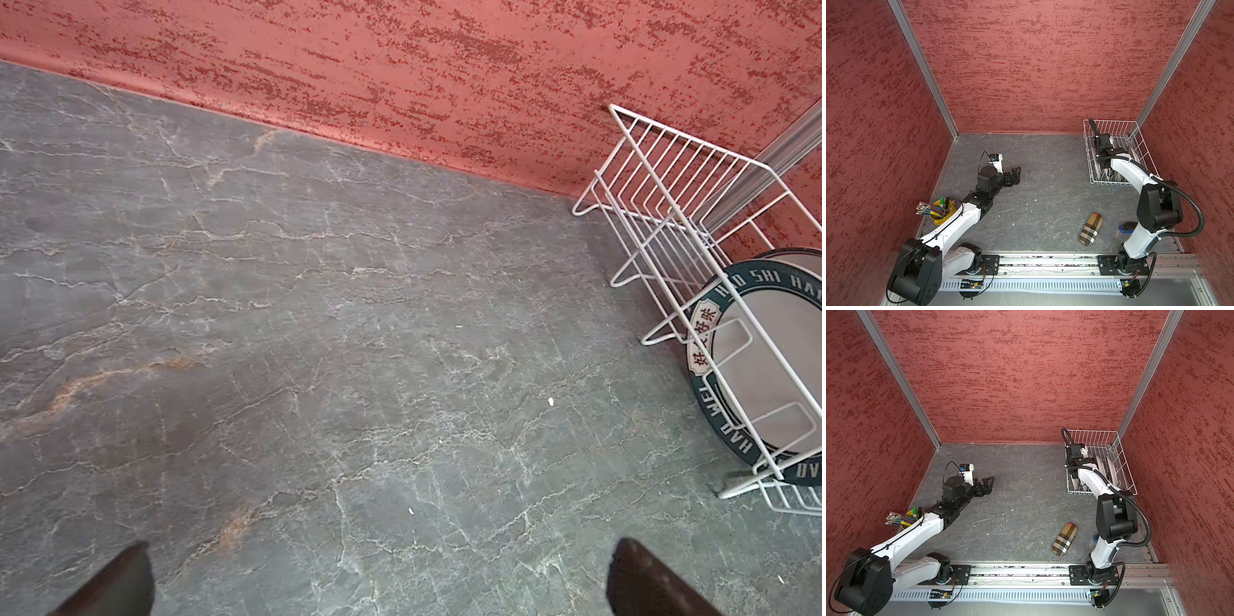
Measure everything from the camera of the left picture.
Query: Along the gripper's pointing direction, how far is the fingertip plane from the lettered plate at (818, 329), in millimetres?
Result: Looks like 250 mm.
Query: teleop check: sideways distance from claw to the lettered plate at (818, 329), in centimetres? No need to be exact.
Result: It comes to 35 cm right.
